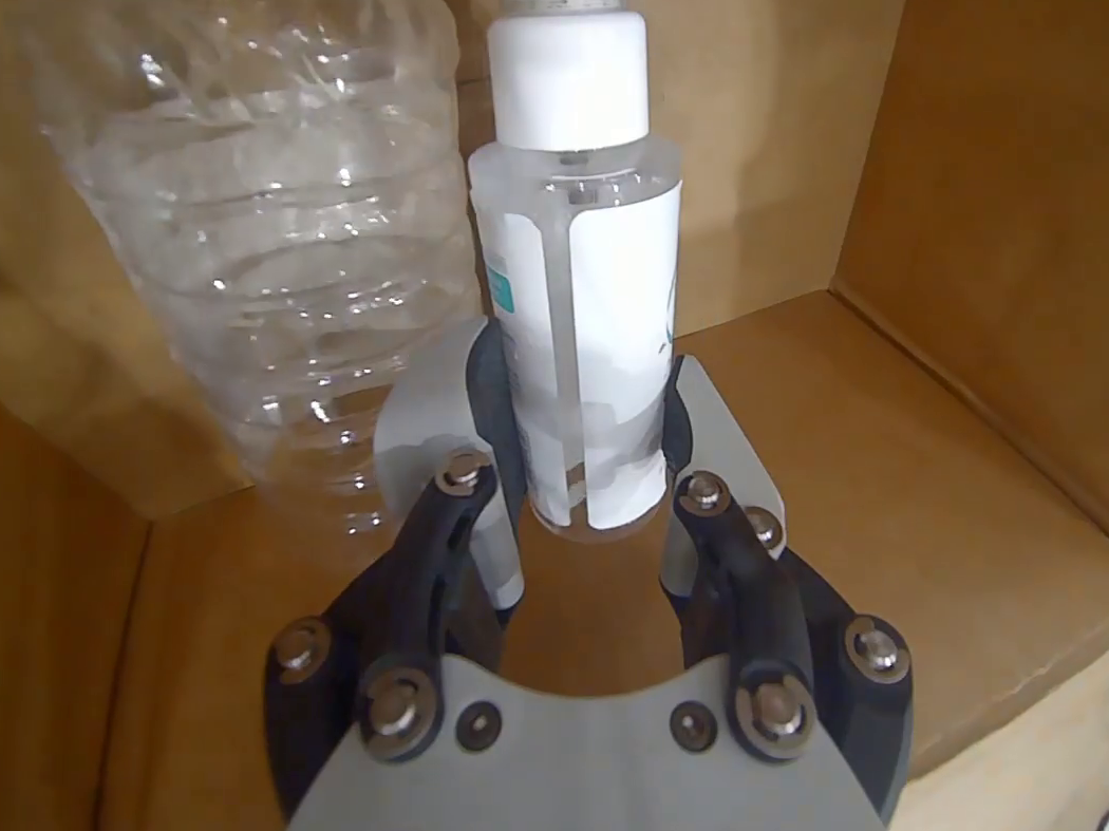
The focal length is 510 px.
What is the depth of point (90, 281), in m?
0.123
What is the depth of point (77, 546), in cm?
13.8
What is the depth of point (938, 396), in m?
0.175
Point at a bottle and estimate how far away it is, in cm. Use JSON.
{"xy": [576, 192], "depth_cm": 8.4}
